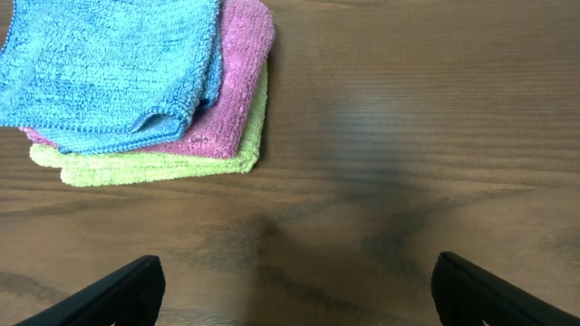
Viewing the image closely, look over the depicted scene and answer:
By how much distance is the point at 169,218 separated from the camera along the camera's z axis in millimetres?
198

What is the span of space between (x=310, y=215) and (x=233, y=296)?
0.067 metres

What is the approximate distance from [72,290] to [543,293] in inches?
10.85

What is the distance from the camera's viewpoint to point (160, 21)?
194 mm

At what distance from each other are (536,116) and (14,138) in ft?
1.328

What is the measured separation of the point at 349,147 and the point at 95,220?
0.184 metres

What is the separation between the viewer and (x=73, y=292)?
0.598 ft

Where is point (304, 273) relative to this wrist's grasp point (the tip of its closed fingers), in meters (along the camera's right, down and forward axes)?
(0.008, 0.031, 0.079)

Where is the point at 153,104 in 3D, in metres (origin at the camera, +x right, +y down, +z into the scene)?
(-0.076, -0.032, 0.161)

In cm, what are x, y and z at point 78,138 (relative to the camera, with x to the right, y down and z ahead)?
(-12.7, -1.5, 17.3)

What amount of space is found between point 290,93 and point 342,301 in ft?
0.502

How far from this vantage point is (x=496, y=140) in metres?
0.199

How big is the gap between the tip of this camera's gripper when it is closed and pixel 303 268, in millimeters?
86

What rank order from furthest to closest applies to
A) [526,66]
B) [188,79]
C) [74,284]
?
1. [526,66]
2. [74,284]
3. [188,79]

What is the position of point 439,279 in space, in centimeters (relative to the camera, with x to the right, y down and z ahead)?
(4.0, 3.2, 8.0)

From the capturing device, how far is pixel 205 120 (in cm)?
17.1

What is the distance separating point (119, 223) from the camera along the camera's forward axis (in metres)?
0.200

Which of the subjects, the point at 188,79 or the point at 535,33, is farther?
the point at 535,33

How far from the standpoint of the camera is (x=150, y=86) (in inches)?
6.72

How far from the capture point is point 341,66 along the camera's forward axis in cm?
24.1

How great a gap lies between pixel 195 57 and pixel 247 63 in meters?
0.035

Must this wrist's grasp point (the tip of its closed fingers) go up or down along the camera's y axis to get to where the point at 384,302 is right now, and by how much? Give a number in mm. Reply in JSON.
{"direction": "down", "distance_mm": 44}

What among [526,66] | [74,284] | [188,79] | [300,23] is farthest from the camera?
[300,23]

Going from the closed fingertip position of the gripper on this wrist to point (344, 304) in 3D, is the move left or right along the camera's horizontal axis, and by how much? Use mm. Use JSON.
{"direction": "right", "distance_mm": 30}

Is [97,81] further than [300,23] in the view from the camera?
No

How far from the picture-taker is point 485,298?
64 mm

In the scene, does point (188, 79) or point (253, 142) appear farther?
point (253, 142)
